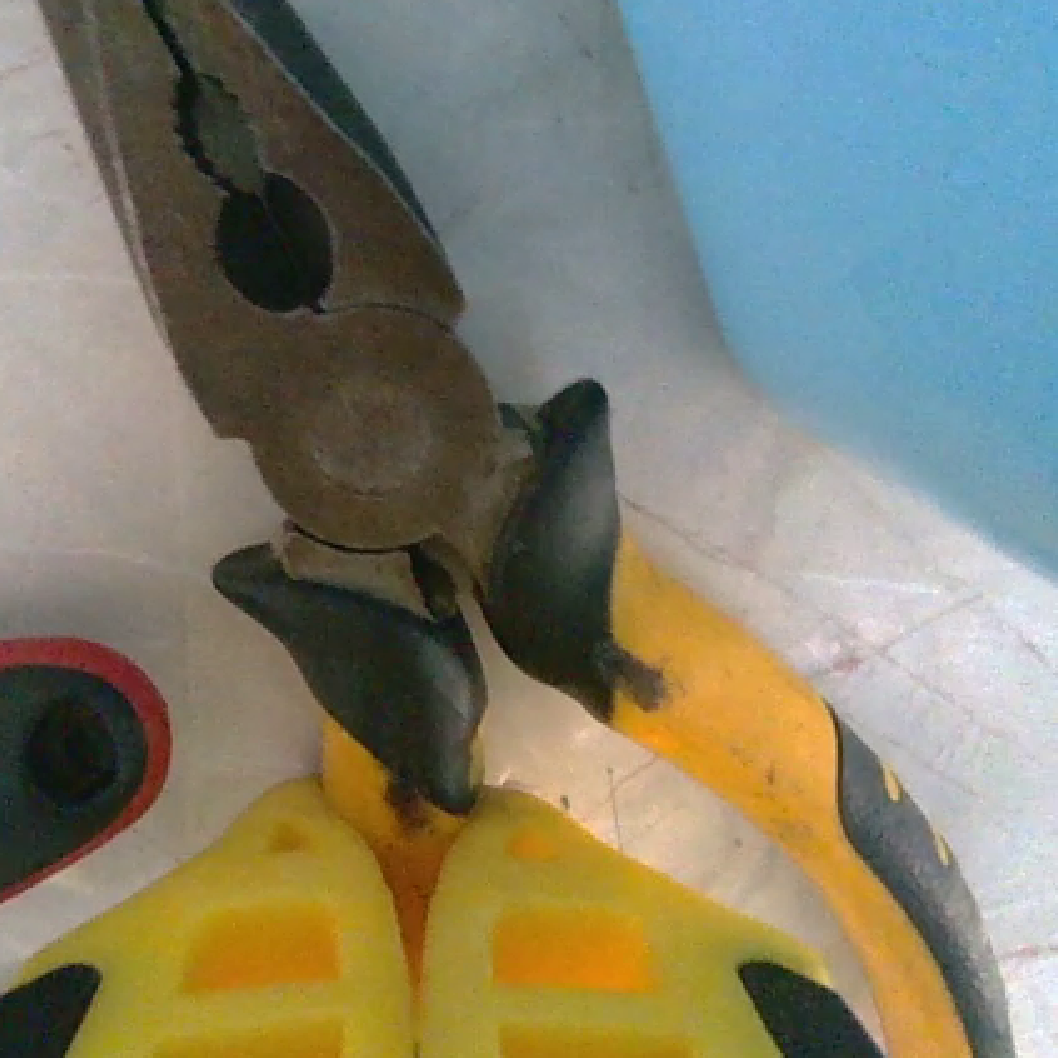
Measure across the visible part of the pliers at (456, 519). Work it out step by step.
Real span: about 3.2 cm
Edges: (288, 647), (606, 405)
Span in pixels = sqrt((606 - 288)^2 + (647 - 405)^2) = 400 px
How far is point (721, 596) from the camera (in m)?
0.092
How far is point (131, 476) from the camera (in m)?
0.084
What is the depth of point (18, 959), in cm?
9.7
